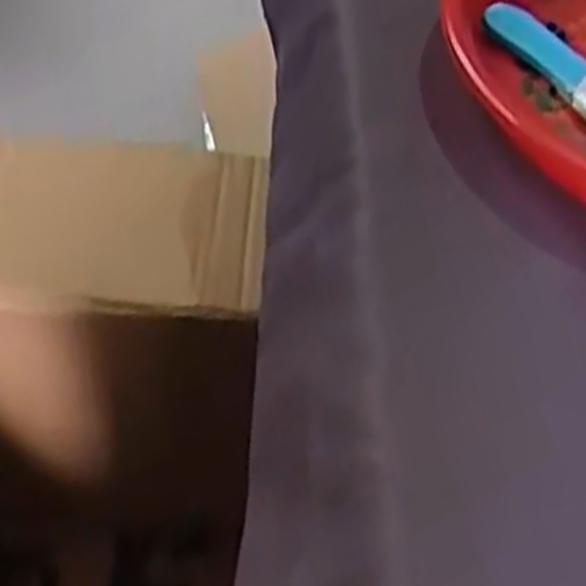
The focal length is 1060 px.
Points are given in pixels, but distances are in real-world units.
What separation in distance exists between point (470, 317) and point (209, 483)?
0.485 m

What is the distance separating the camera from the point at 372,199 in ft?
1.416

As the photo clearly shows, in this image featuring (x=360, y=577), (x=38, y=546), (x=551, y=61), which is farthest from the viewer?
(x=38, y=546)

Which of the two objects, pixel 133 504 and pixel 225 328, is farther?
pixel 133 504

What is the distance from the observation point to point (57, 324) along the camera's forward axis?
26.95 inches

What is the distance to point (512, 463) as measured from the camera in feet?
1.184

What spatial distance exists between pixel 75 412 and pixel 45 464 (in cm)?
6.8

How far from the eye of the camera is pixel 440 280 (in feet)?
1.338

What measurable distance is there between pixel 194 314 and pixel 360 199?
28.9 cm

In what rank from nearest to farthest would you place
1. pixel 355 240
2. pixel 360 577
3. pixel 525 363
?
1. pixel 360 577
2. pixel 525 363
3. pixel 355 240

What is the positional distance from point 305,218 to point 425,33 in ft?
0.373

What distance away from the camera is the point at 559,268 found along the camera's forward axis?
422 mm

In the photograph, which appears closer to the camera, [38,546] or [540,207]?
[540,207]

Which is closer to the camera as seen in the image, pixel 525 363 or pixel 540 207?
pixel 525 363

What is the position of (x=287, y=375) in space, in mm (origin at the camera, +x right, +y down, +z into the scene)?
(-2, 33, 429)

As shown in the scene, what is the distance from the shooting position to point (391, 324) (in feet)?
1.308

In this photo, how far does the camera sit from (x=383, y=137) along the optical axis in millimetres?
452

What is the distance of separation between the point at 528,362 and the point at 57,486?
1.710ft

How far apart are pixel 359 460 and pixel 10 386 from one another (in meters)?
0.430

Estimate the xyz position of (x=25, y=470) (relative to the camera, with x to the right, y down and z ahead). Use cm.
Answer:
(-20.2, 13.4, 80.4)

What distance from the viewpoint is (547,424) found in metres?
0.373

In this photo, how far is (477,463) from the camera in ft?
1.178

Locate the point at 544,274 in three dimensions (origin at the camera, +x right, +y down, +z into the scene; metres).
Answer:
(0.100, -0.008, 0.420)
